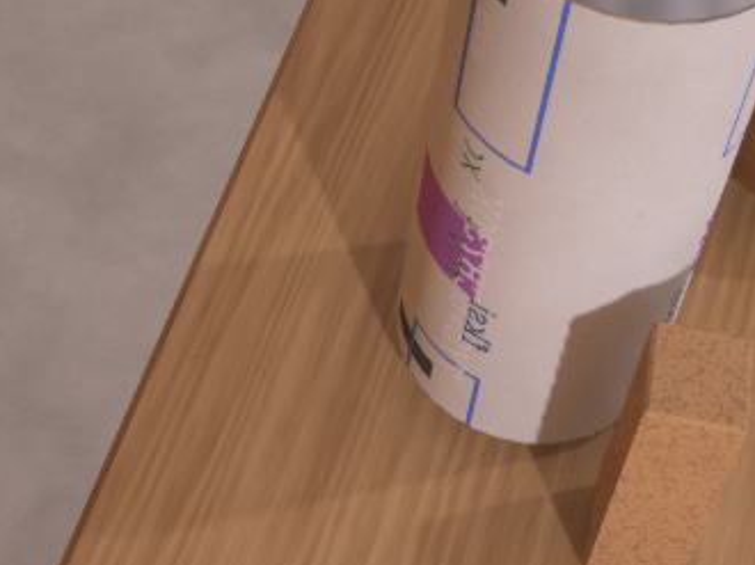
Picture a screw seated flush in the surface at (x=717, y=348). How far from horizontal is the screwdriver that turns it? 90°
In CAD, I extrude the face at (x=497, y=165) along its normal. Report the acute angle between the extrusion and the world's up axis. 90°
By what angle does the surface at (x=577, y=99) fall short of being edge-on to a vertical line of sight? 0°
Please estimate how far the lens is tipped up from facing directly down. 33°
